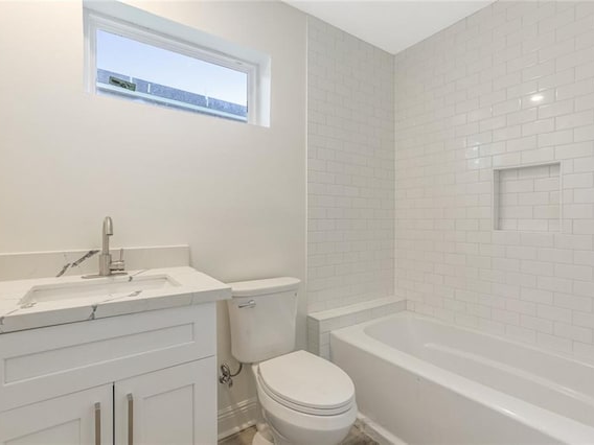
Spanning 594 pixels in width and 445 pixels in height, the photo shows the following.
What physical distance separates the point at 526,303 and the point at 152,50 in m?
2.58

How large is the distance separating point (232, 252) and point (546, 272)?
70.5 inches

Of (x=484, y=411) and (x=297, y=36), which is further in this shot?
(x=297, y=36)

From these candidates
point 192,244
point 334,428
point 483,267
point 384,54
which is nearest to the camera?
point 334,428

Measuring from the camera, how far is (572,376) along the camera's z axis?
1.63 meters

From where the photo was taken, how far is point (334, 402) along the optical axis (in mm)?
1278

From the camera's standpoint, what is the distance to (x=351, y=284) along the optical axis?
2.34 metres

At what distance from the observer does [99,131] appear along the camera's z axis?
146 centimetres

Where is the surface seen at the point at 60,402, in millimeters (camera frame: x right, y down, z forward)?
(-649, 495, 892)

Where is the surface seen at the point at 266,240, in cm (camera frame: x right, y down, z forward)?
(-19, 11, 195)

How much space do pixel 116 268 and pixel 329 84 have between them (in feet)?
5.70

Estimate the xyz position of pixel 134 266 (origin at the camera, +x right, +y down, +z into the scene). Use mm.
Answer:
(-760, 208, 1511)

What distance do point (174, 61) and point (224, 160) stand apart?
2.08 feet

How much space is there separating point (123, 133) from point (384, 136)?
184 centimetres

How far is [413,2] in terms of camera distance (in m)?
1.98

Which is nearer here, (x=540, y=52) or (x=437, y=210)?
(x=540, y=52)

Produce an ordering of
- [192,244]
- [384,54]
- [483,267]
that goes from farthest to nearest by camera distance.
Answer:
[384,54]
[483,267]
[192,244]

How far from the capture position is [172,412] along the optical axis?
1.05m

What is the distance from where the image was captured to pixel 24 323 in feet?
2.73

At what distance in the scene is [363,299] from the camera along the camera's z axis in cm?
240

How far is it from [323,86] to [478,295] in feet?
5.75

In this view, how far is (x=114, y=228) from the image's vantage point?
1.50 m
